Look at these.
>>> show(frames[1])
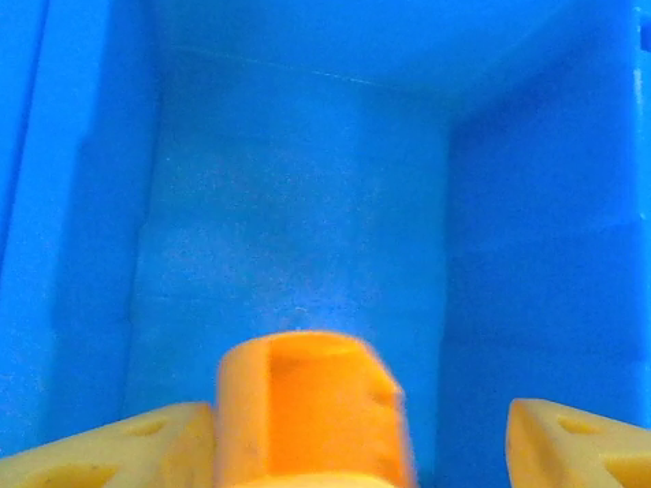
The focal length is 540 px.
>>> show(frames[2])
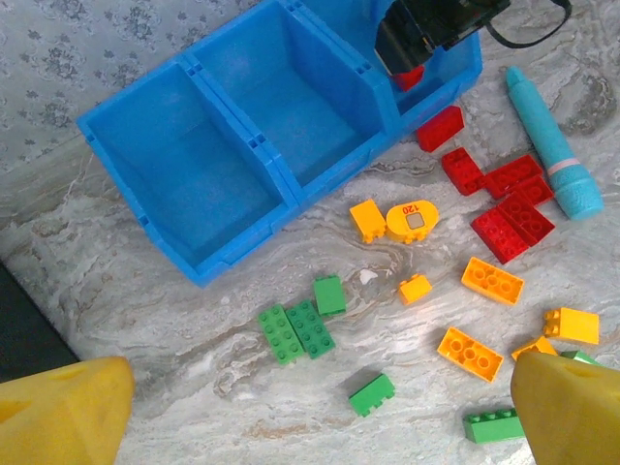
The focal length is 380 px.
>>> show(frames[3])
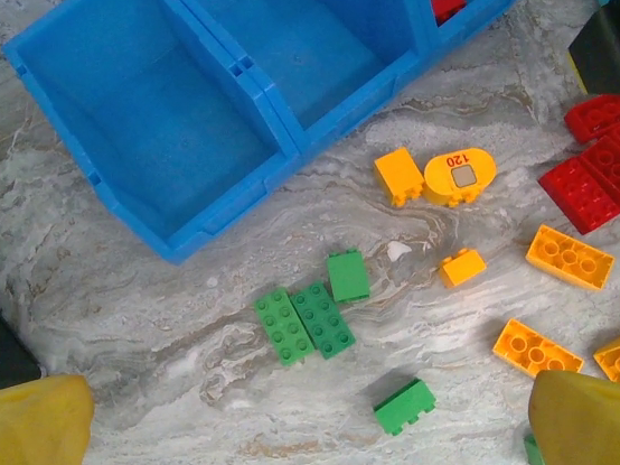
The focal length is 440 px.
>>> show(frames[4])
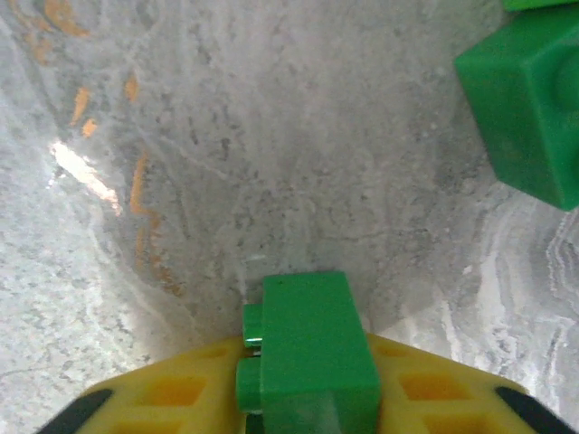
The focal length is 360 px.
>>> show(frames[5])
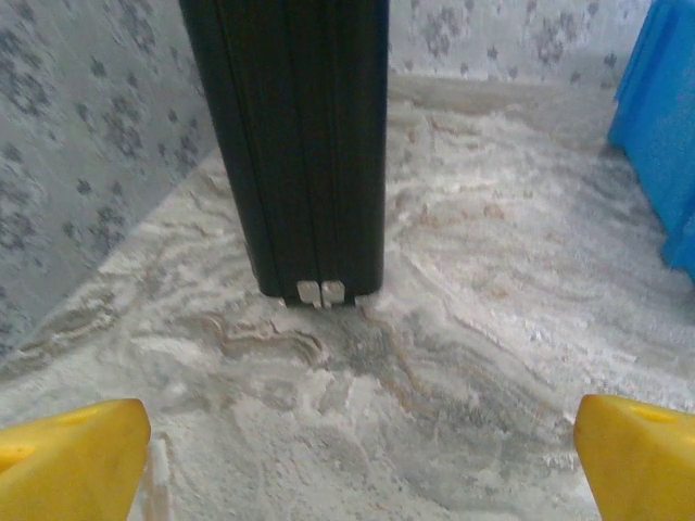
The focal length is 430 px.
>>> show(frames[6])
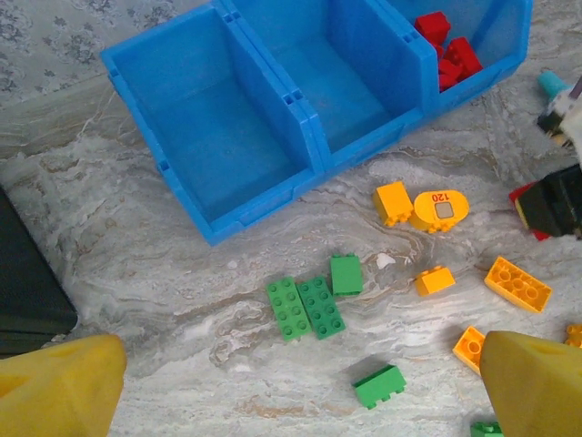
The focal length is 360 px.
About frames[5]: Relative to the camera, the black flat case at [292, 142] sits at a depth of 15.3 cm.
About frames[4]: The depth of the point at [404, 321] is 9.7 cm.
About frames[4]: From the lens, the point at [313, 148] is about 7.3 cm away.
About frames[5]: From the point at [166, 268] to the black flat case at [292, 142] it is 15.6 cm.
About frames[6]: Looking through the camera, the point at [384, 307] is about 40.5 cm away.
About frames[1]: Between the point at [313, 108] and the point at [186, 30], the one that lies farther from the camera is the point at [313, 108].
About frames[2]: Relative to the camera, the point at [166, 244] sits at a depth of 39.4 cm.
